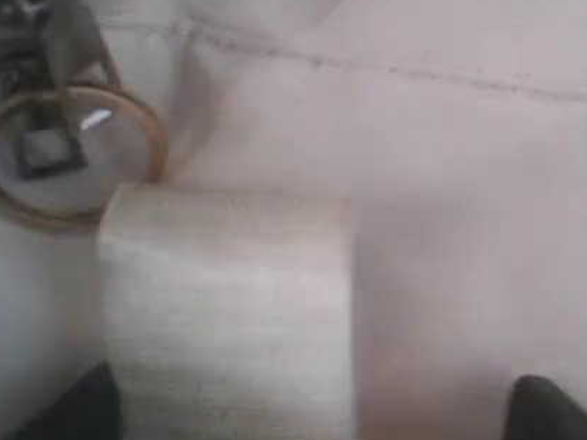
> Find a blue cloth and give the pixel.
no blue cloth in view
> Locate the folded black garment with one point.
folded black garment not visible
> Roughly how far is the spot at 312,393 from the spot at 73,389 in the actual scene? Say it as you would aloud.
three centimetres
> Where in the image can you see the flat webbing strap?
230,355
